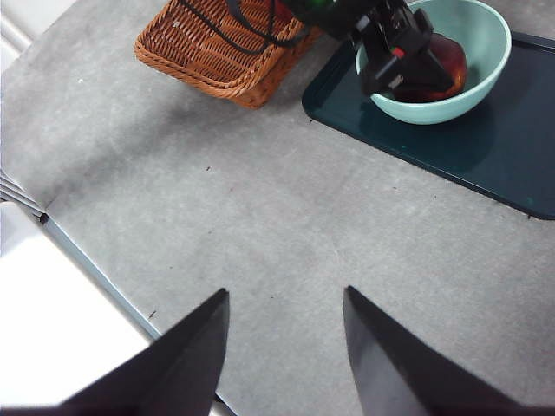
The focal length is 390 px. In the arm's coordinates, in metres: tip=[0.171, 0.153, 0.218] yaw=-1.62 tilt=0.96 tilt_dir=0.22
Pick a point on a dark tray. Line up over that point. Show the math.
Dark tray: at (496, 151)
Spot straight below the gripper: (379, 381)
Offset right in the picture ≈ 0.117 m
Offset up in the picture ≈ 0.171 m
Picture right, in the arm's axes = (cos(yaw), sin(yaw)) = (cos(-1.62), sin(-1.62)) = (-0.049, -0.999)
Picture up, in the arm's axes = (-sin(yaw), cos(yaw)) = (0.999, -0.049)
Move = offset right × picture right + offset up × picture up = 0.117 × (-0.049, -0.999) + 0.171 × (0.999, -0.049) = (0.165, -0.125) m
New position = tip + move = (0.171, 0.153) + (0.165, -0.125) = (0.336, 0.028) m
Distance to move = √(0.165² + (-0.125)²) = 0.207 m
Lined up before moving (within 0.02 m)? 0.207 ≥ 0.02, so no
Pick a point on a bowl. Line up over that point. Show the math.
Bowl: at (469, 22)
Spot straight below the gripper: (379, 381)
Offset right in the picture ≈ 0.118 m
Offset up in the picture ≈ 0.275 m
Picture right, in the arm's axes = (cos(yaw), sin(yaw)) = (cos(-1.62), sin(-1.62)) = (-0.049, -0.999)
Picture up, in the arm's axes = (-sin(yaw), cos(yaw)) = (0.999, -0.049)
Move = offset right × picture right + offset up × picture up = 0.118 × (-0.049, -0.999) + 0.275 × (0.999, -0.049) = (0.269, -0.131) m
New position = tip + move = (0.171, 0.153) + (0.269, -0.131) = (0.440, 0.022) m
Distance to move = √(0.269² + (-0.131)²) = 0.299 m
Lined up before moving (within 0.02 m)? 0.299 ≥ 0.02, so no
